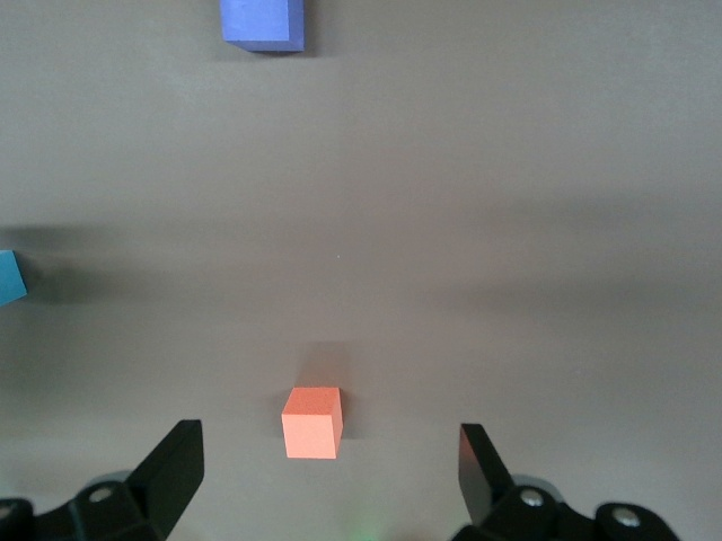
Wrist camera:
viewer distance to the blue block at 10,278: 20.6 inches
the orange block at 310,422-the purple block at 262,21 closer to camera: The purple block
point 422,470 depth: 23.4 inches
